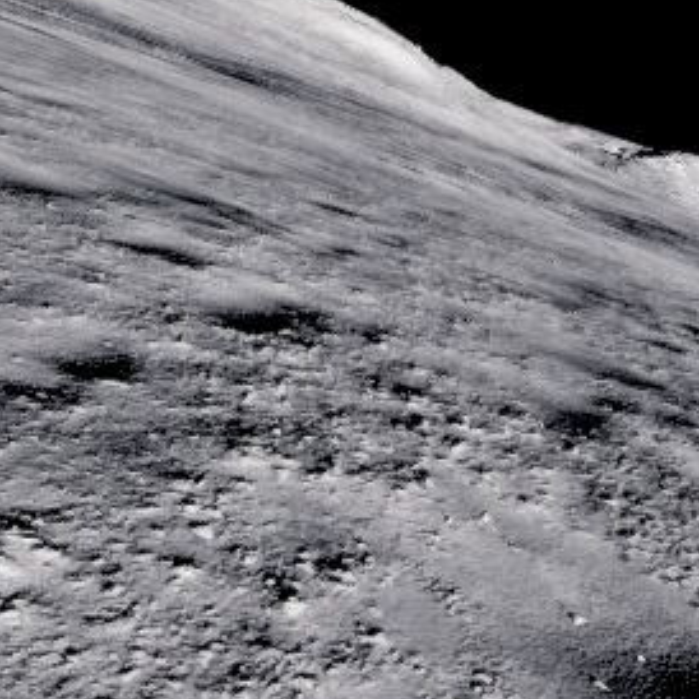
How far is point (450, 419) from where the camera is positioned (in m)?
4.60

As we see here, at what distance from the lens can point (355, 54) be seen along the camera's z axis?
7231 cm

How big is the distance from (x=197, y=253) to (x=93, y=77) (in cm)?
800

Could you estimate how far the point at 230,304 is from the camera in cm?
515

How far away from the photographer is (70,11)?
24.3 meters

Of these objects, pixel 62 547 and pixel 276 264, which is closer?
pixel 62 547

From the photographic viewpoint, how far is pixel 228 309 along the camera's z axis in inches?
199

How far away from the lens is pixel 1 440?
9.93 feet

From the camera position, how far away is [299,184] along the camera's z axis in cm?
1022

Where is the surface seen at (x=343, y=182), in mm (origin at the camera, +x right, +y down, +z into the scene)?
(-49, -2459, 11794)

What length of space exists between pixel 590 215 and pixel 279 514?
23558 mm

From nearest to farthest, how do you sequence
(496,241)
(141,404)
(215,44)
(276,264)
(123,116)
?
(141,404), (276,264), (123,116), (496,241), (215,44)

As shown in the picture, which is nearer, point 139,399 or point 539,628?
point 539,628

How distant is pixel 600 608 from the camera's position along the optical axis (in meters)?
3.26

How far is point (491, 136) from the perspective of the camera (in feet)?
210

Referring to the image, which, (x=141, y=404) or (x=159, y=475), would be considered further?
(x=141, y=404)

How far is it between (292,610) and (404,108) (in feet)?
170

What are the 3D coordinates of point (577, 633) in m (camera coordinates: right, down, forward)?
(0.86, 1.04, 3.04)

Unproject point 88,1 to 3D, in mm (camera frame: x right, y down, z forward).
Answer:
(-9999, -13657, 32234)

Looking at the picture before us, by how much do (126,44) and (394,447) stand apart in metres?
19.3

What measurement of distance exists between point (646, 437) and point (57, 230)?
4.09 meters

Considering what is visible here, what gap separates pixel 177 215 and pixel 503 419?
3283mm

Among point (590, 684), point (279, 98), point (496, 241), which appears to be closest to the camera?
point (590, 684)
